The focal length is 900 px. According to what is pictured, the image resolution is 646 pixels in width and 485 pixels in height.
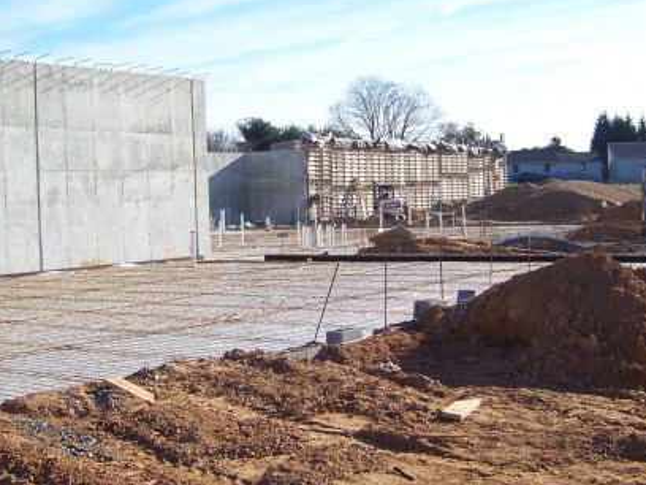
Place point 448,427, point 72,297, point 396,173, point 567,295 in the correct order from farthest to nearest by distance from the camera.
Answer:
point 396,173
point 72,297
point 567,295
point 448,427

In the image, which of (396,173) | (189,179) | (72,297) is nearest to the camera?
(72,297)

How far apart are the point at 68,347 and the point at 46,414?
425cm

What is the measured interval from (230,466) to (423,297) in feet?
32.2

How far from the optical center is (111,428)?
23.4 ft

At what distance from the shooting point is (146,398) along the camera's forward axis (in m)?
7.78

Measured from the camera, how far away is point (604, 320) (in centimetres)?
972

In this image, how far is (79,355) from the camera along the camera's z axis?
10.9 metres

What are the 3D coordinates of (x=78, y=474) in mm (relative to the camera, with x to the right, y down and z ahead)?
(-1610, 1527, 5875)

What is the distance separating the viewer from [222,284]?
19.4 m

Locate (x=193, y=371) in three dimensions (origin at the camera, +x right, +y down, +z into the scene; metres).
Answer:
(-1.27, 1.27, 8.83)

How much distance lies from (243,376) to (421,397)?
1726mm

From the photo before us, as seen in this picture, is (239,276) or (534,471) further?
(239,276)

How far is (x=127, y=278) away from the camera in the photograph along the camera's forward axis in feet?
71.6

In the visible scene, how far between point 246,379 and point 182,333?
401 centimetres

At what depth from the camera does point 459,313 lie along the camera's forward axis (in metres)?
10.9

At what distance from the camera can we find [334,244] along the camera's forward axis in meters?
32.1

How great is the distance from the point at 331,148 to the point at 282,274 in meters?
29.4

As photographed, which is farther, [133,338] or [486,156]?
[486,156]

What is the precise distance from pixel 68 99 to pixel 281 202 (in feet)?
85.8

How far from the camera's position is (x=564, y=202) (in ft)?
161

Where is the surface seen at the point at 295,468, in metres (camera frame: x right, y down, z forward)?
(-0.20, 1.58, 6.30)

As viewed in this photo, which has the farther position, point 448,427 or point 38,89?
point 38,89
